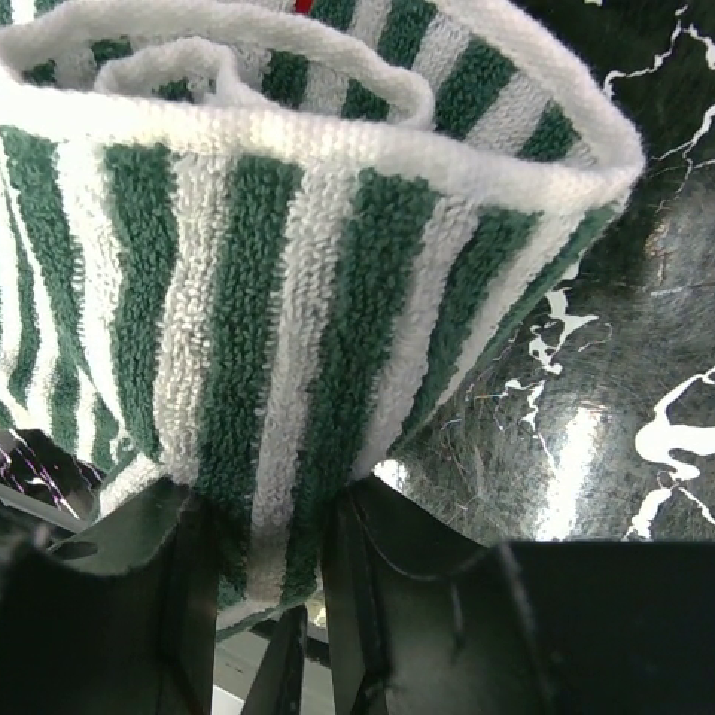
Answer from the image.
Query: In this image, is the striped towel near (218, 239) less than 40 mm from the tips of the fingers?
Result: No.
